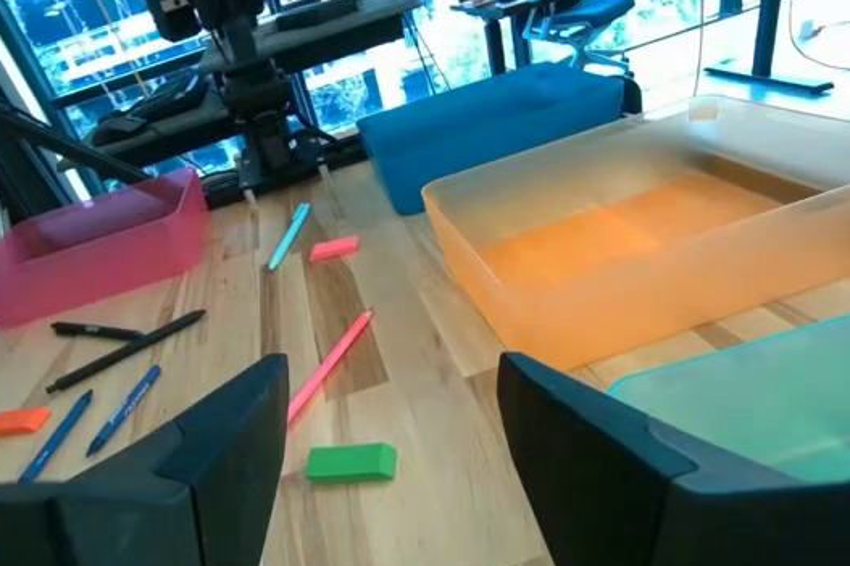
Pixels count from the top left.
### whats the distance gripper tips -> the black pen at (x=184, y=321)
Measured from the fingertips, the black pen at (x=184, y=321) is 40 centimeters away.

### State the distance between the gripper fingertips and the orange eraser at (x=20, y=421).
The separation between the fingertips and the orange eraser at (x=20, y=421) measures 41 centimeters.

### Tell me the distance from the viewpoint to the green eraser at (x=345, y=463).
Relative to the camera, the green eraser at (x=345, y=463) sits at a depth of 29 centimeters.

